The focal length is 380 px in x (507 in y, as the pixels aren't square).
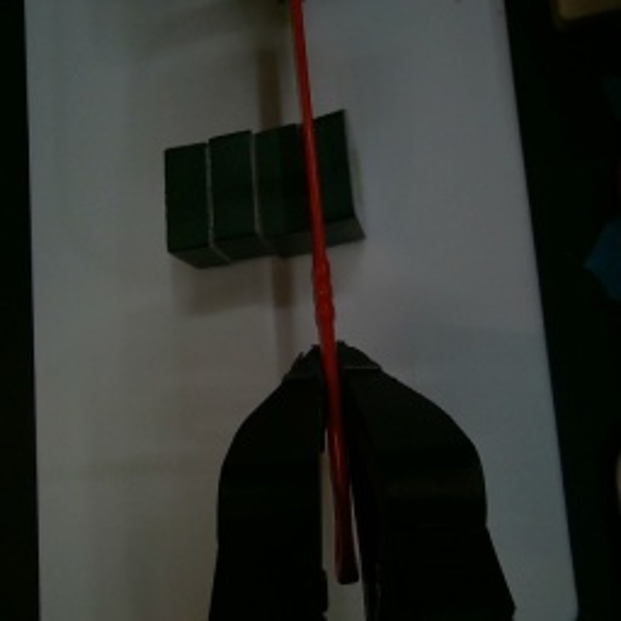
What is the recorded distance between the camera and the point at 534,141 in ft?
0.609

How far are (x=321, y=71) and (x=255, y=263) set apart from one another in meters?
0.088

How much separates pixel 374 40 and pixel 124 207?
15.7 centimetres

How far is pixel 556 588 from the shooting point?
0.174 meters

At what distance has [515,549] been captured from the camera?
0.586 ft

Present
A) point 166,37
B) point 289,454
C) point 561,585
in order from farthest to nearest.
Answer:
point 166,37, point 561,585, point 289,454

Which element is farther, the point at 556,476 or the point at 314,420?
the point at 556,476

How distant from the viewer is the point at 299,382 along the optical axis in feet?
0.344

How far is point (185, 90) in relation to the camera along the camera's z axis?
21.7cm

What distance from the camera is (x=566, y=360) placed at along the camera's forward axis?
6.97 inches

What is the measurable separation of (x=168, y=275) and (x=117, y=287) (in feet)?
0.100

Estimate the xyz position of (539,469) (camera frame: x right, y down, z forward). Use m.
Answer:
(0.108, 0.056, 0.179)

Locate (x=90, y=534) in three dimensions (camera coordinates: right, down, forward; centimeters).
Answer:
(-11.9, 8.9, 20.1)

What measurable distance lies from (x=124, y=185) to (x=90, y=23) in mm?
85

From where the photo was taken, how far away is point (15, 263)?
221 millimetres

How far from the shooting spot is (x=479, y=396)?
0.607ft

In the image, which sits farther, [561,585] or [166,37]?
[166,37]

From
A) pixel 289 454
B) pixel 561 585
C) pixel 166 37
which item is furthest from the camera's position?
pixel 166 37

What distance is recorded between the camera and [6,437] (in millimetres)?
212

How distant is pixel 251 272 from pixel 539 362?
14.8 centimetres

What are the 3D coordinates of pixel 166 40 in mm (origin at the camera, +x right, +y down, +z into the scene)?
(-87, -120, 223)

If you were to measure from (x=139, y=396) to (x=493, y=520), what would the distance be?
0.611 ft

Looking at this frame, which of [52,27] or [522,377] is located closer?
[522,377]
